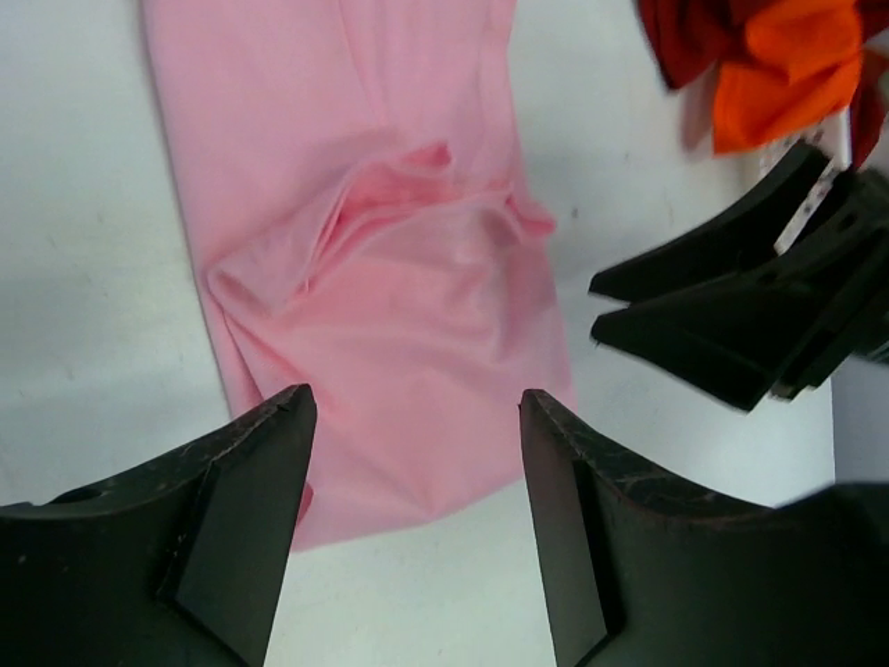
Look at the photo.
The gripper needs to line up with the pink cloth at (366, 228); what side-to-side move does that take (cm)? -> left 3.0 cm
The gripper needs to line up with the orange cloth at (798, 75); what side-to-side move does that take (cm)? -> right 27.3 cm
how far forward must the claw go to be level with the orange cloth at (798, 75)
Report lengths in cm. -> 32.5 cm
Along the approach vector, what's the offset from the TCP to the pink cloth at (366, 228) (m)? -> 0.134 m
